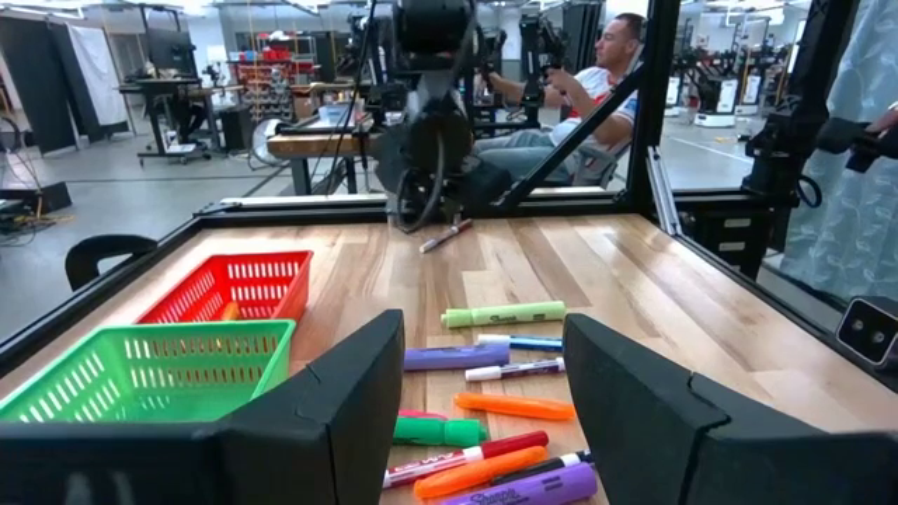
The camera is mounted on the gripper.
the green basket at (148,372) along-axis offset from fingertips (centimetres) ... 20.6
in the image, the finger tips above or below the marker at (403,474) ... above
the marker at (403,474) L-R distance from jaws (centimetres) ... left 4.1
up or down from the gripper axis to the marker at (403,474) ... down
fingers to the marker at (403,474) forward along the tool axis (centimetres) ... 12.1
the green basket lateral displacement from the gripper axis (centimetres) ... left 25.1
